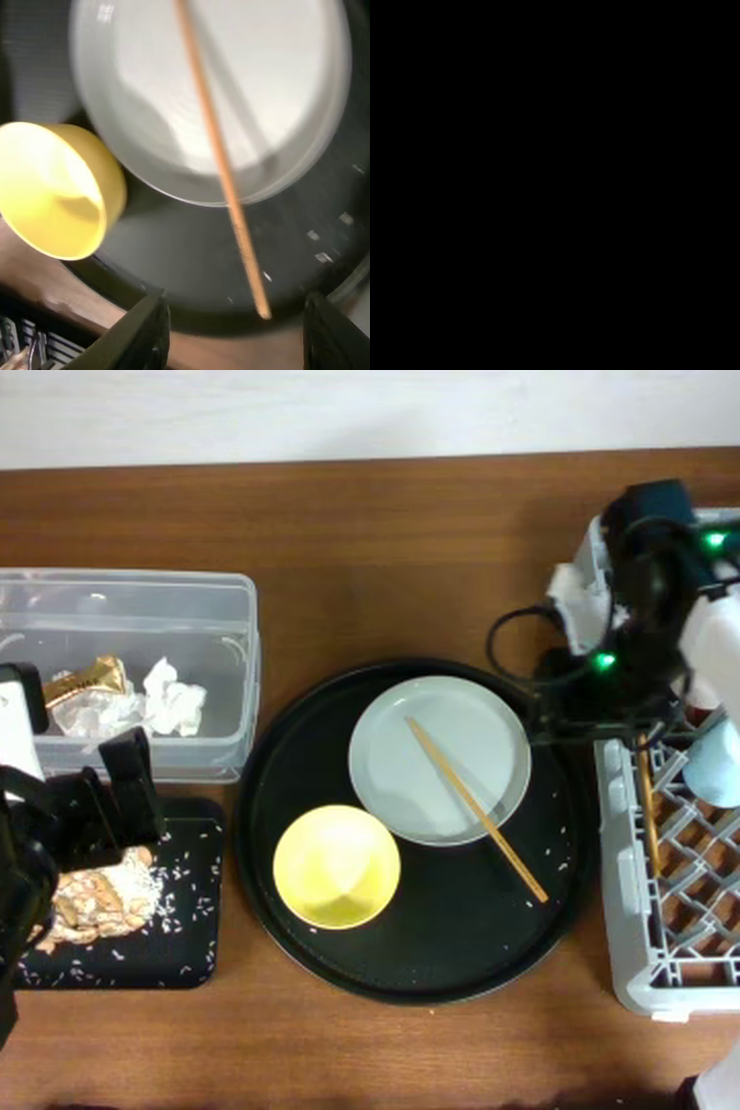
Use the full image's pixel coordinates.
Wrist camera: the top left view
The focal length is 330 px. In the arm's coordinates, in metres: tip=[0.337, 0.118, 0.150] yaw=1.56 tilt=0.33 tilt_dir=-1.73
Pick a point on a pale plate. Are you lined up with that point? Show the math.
Pale plate: pixel (274, 93)
Going straight down, the gripper lands at: (300, 163)
Error right in the image ~ -0.021 m
Error up in the image ~ 0.041 m
Image right, in the arm's axes = (cos(yaw), sin(yaw)) = (cos(1.56), sin(1.56)) = (0.011, 1.000)
Image up, in the arm's axes = (-sin(yaw), cos(yaw)) = (-1.000, 0.011)
Move = error right * image right + error up * image up = -0.021 * (0.011, 1.000) + 0.041 * (-1.000, 0.011) = (-0.041, -0.021) m
Target = tip + move = (0.337, 0.118) + (-0.041, -0.021) = (0.296, 0.097) m
Distance to move = sqrt((-0.041)**2 + (-0.021)**2) = 0.046 m
Lined up (within 0.02 m)? 0.046 >= 0.02, so no
